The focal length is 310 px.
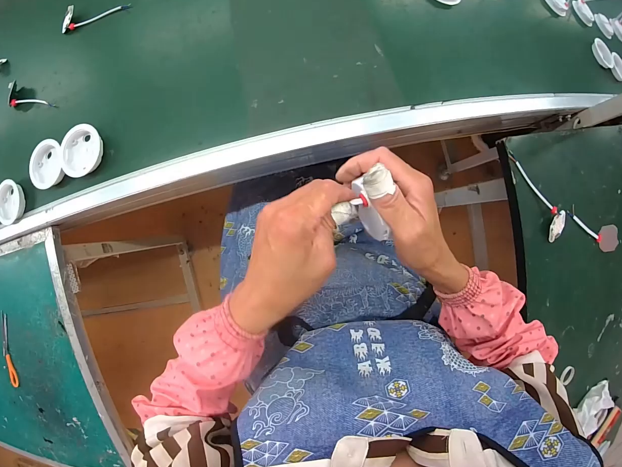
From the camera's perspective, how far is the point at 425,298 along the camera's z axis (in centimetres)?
42.4

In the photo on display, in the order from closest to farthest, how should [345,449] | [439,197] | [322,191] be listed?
[345,449] < [322,191] < [439,197]

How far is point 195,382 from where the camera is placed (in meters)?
0.269

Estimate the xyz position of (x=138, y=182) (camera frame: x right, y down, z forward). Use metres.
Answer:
(-0.205, -0.061, 0.329)

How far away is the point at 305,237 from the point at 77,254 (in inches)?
17.61

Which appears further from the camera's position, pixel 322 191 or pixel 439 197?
pixel 439 197

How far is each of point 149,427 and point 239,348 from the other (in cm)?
17.1

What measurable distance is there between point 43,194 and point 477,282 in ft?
1.930

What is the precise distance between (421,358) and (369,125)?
10.34 inches

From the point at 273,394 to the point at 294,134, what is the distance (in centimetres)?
28.0

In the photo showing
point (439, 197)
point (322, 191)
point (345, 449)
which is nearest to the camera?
point (345, 449)

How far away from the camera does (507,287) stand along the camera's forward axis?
12.92 inches

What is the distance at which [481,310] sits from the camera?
0.978 feet

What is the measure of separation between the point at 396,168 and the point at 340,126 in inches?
4.78

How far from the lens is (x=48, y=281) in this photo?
0.349 m

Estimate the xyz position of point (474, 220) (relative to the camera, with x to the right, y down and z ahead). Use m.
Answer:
(0.558, -0.038, 0.953)

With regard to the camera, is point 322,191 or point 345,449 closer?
point 345,449

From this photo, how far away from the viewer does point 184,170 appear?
0.334 meters

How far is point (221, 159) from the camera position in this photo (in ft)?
1.116

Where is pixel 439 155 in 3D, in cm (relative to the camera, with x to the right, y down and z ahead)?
(47.0, -27.2, 103.0)

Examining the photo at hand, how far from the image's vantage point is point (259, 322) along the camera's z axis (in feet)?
0.823

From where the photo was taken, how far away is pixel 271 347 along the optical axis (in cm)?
41.5
